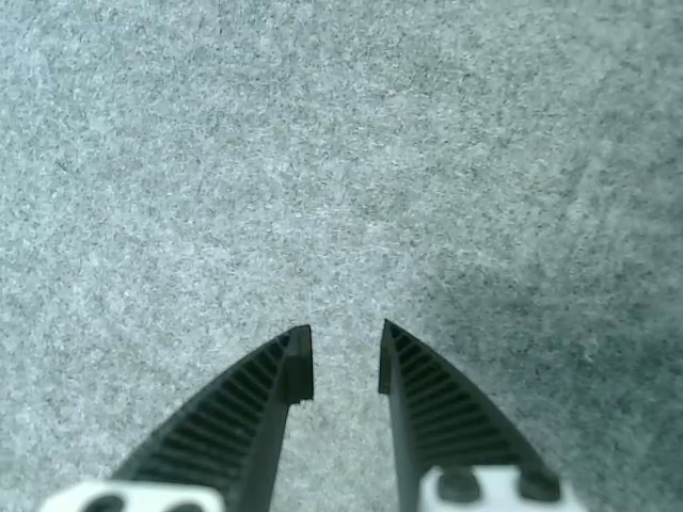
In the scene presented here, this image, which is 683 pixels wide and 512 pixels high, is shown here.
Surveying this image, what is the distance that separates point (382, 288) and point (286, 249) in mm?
43

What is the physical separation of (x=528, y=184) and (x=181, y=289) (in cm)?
14.6

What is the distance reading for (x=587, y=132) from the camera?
6.69 inches

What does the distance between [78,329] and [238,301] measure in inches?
3.16

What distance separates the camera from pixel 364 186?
0.624ft

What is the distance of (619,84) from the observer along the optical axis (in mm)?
168

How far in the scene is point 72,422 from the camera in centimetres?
21.4

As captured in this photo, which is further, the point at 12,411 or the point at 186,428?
the point at 12,411

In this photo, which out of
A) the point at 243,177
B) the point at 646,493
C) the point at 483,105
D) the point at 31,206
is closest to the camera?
the point at 646,493

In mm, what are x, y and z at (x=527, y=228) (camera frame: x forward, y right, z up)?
(172, 67, 10)

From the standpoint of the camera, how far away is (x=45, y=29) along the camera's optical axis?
0.809 feet

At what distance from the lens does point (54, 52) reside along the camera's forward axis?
0.797ft

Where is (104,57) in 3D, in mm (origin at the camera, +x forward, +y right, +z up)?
(234, -114, 97)

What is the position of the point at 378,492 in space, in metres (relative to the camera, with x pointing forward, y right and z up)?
(0.175, 0.014, -0.085)

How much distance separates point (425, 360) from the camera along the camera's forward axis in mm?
117

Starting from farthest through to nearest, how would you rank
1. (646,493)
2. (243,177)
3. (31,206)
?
(31,206) → (243,177) → (646,493)

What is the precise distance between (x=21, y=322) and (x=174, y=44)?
0.149m

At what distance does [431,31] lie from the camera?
0.189m

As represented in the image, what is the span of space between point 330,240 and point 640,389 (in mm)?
118

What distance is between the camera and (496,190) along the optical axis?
0.176 meters

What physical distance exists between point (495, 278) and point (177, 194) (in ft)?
0.454

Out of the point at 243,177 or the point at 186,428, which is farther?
the point at 243,177
